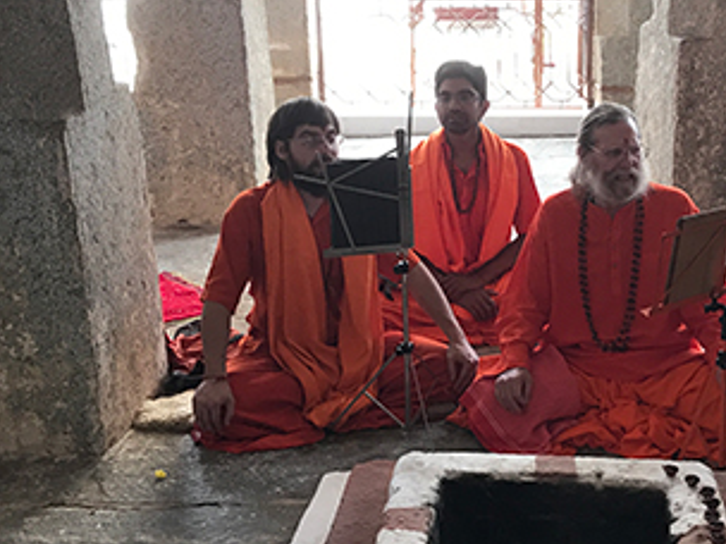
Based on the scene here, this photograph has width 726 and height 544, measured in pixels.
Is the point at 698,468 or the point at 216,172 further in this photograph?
the point at 216,172

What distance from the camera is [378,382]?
13.5 ft

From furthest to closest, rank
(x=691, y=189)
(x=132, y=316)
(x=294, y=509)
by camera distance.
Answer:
(x=691, y=189)
(x=132, y=316)
(x=294, y=509)

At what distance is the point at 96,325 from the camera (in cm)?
385

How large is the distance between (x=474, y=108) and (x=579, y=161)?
1041 millimetres

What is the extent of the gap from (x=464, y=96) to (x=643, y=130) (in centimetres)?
280

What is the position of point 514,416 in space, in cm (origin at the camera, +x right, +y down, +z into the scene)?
(50, 48, 372)

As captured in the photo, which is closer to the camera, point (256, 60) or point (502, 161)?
point (502, 161)

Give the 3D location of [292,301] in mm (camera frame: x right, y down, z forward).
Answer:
(-240, 106, 4047)

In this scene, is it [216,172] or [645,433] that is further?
[216,172]

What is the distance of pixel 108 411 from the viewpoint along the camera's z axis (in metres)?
3.94

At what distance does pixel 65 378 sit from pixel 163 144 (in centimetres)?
348

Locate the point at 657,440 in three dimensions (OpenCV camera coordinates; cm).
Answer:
(94, 54, 358)

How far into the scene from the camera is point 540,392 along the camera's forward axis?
3.72 m

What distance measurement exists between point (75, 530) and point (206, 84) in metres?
4.04

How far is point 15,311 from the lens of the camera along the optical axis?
3.81 metres

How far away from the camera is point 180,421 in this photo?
409 centimetres

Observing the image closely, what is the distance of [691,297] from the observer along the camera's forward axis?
3306mm

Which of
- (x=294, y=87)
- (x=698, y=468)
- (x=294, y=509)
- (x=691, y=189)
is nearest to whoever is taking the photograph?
(x=698, y=468)

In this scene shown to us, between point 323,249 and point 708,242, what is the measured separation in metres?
1.36

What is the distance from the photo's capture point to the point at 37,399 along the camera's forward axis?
3881 millimetres

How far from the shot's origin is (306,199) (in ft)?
13.1

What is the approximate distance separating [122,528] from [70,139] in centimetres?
120
